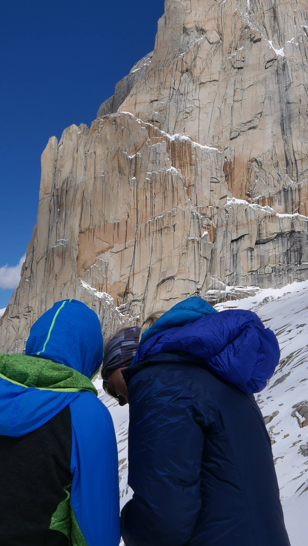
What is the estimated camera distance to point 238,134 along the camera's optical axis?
137 feet

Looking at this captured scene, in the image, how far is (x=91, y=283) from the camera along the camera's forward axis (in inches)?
1474

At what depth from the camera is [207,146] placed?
40.9 metres

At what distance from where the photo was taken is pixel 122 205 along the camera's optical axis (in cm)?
3932

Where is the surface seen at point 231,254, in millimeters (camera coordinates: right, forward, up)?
(6545, 36412, 1563)

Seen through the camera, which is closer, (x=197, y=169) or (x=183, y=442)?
(x=183, y=442)

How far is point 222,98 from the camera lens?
4290cm

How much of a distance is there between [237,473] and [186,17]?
52.7m

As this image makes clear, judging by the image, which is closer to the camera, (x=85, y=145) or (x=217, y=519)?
(x=217, y=519)

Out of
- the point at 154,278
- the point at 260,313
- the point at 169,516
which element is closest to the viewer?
the point at 169,516

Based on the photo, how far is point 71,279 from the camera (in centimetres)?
3825

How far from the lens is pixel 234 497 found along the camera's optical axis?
1.62 meters

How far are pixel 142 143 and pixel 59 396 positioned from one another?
4052 cm

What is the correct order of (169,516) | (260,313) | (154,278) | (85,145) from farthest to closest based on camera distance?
(85,145) > (154,278) > (260,313) > (169,516)

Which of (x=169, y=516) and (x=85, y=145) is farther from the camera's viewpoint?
(x=85, y=145)

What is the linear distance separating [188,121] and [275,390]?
37.5m

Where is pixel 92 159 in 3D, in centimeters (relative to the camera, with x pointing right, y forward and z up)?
(-587, 4186, 1085)

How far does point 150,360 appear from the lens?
5.81ft

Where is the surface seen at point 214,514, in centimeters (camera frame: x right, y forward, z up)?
(23, 160, -91)

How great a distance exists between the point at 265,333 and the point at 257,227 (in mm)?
36166

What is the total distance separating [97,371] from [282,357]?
893 cm

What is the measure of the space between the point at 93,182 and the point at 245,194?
558 inches

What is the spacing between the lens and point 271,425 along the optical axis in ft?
23.8
